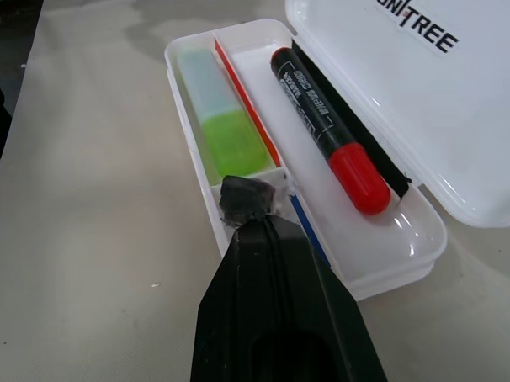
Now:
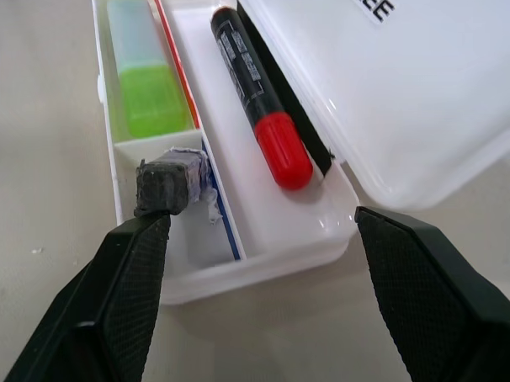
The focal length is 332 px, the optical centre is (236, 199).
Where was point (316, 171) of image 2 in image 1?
[393, 194]
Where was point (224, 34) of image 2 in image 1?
[286, 74]
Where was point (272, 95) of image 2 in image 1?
[342, 127]
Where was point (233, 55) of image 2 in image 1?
[298, 93]
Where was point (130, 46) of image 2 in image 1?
[206, 96]
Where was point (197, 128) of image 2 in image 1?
[278, 165]
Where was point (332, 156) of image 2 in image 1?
[409, 180]
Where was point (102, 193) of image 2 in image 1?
[201, 230]
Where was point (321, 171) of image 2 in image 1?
[398, 193]
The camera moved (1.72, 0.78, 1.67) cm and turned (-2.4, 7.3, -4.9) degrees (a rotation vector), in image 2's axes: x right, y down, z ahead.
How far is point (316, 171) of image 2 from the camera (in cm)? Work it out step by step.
In image 1: (393, 194)
Lens distortion: small
Corrected for the turn = (393, 194) rotated by (2.4, -7.3, 4.9) degrees = (344, 192)
Disparity in x = 344 - 316 = 28 px
Pixels from centre = 344 - 236 = 108 px
Depth = (focal length * move right - pixels from centre * move ahead) / disparity = (332 * 1.72 - 108 * 1.67) / 28 = (571.04 - 180.36) / 28 = 390.68 / 28 = 14.0 cm
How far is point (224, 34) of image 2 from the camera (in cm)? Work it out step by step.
In image 1: (286, 74)
Lens distortion: small
Corrected for the turn = (286, 74) rotated by (2.4, -7.3, 4.9) degrees = (255, 63)
Disparity in x = 255 - 224 = 31 px
Pixels from centre = 255 - 236 = 19 px
Depth = (focal length * move right - pixels from centre * move ahead) / disparity = (332 * 1.72 - 19 * 1.67) / 31 = (571.04 - 31.73) / 31 = 539.31 / 31 = 17.4 cm
